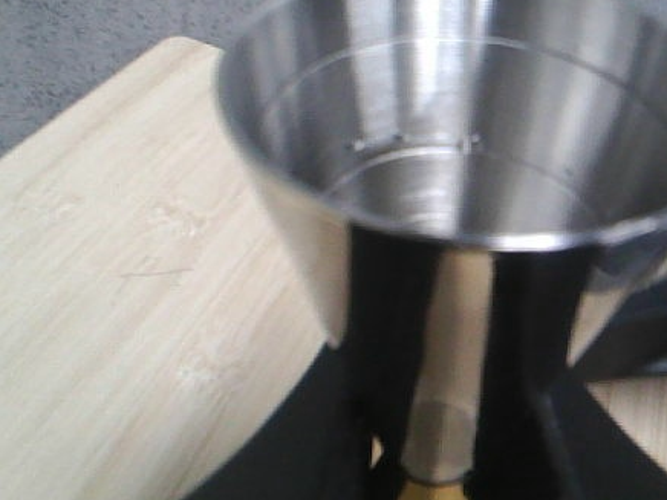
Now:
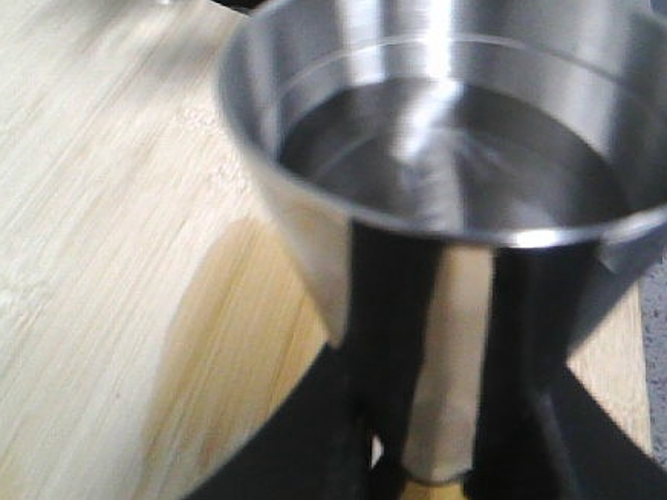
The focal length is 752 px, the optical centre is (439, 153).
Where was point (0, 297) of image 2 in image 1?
[201, 374]
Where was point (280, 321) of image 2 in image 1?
hidden
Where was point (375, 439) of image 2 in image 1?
on the gripper
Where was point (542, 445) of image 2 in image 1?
on the gripper
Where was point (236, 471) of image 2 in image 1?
on the gripper
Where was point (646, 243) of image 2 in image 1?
on the gripper
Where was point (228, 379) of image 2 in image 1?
hidden
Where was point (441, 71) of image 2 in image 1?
moved
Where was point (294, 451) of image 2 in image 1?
on the gripper
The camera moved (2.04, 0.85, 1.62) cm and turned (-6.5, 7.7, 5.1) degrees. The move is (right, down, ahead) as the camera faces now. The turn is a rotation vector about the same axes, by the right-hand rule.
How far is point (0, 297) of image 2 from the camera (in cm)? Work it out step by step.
Same point in image 1: (201, 374)
Lens distortion: small
Corrected for the turn = (201, 374) rotated by (6.5, -7.7, -5.1) degrees = (111, 318)
Parallax in x = 111 - 0 = 111 px
Pixels from centre = 111 - 439 = -328 px
Depth = (focal length * move right - pixels from centre * move ahead) / parallax = (752 * 2.04 - (-328) * 1.62) / 111 = (1534.08 - (-531.36)) / 111 = 2065.44 / 111 = 18.6 cm
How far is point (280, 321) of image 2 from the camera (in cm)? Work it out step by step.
Same point in image 1: hidden, so can't triangulate
Depth by eye ≈ 20.3 cm
